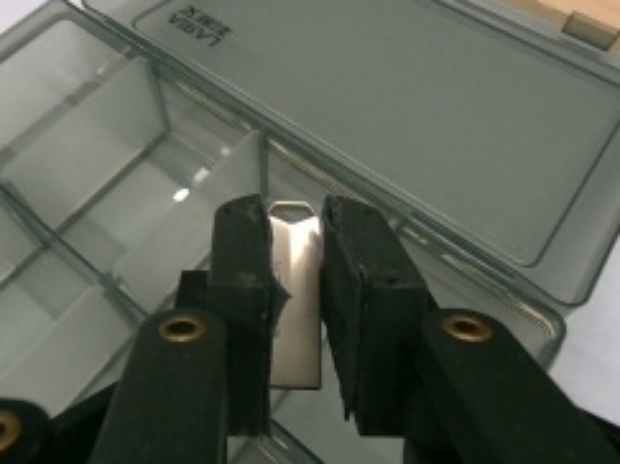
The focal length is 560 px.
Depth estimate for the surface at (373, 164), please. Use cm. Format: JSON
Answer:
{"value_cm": 20.2}
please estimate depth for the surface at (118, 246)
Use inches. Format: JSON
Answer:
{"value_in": 7.5}
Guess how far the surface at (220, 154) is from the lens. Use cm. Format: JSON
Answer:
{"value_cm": 20.6}
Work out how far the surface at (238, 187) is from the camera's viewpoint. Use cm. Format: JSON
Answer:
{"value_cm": 17.6}
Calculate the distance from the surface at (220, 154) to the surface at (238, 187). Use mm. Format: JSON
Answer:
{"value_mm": 36}
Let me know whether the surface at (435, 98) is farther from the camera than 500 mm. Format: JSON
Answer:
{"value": false}
